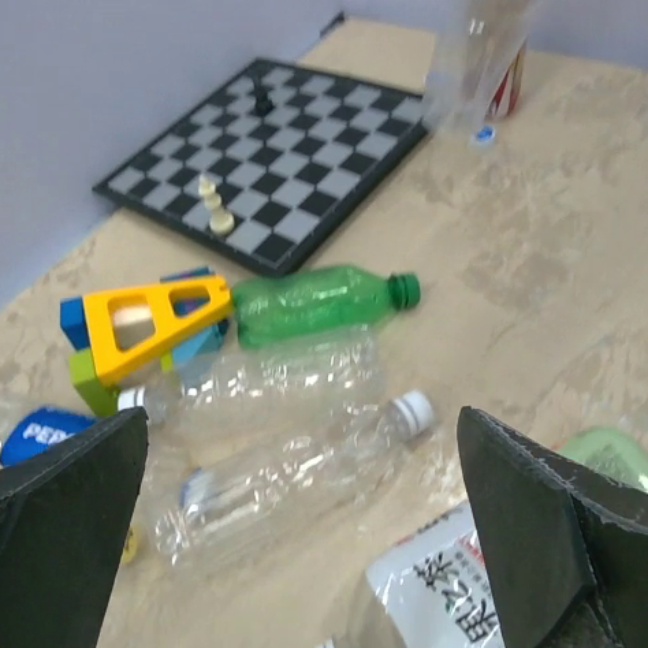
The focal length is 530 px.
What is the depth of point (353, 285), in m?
0.440
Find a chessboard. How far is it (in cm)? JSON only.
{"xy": [291, 170], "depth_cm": 58.9}
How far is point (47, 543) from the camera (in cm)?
9.4
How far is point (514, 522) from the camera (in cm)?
10.5
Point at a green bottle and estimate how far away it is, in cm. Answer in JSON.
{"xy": [331, 297], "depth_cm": 43.7}
